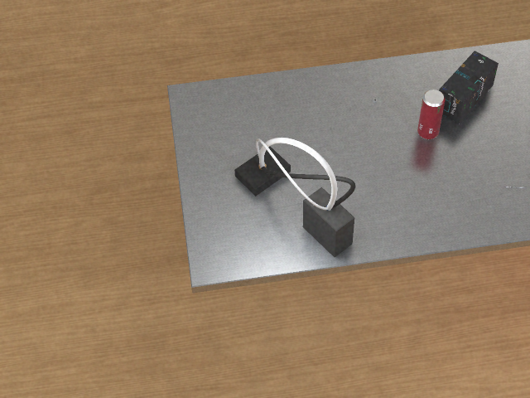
**Question:** Is the can at (431, 114) nearer than 1 m to the camera or not?
**Answer:** No.

**Question:** Is the box at (468, 86) nearer than 1.6 m to the camera or not?
**Answer:** No.

**Question:** Is the spot at pixel (449, 38) nearer than 1 m to the camera or not?
**Answer:** No.

**Question:** Is the spot at pixel (31, 101) nearer than 7.8 m to the camera or not?
**Answer:** Yes.

